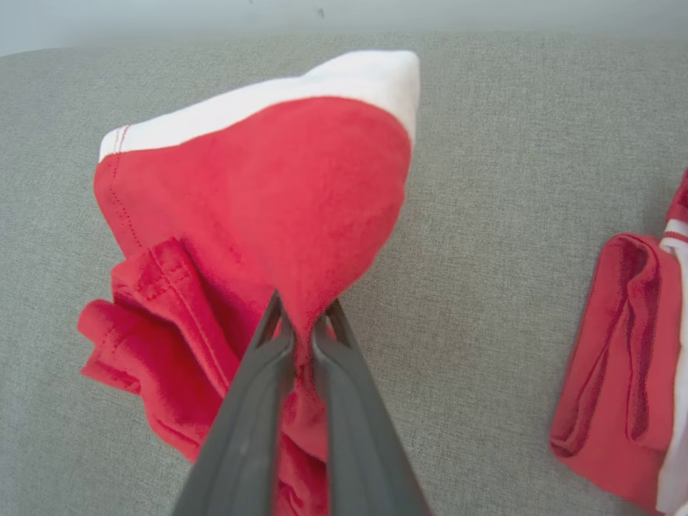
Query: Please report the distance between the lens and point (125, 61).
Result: 31.1 cm
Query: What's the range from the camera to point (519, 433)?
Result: 16.9 cm
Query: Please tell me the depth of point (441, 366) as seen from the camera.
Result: 18.2 cm
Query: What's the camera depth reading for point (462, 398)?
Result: 17.7 cm
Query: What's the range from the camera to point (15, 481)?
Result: 21.0 cm
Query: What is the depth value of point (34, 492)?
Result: 20.6 cm
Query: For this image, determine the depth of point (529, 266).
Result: 19.1 cm
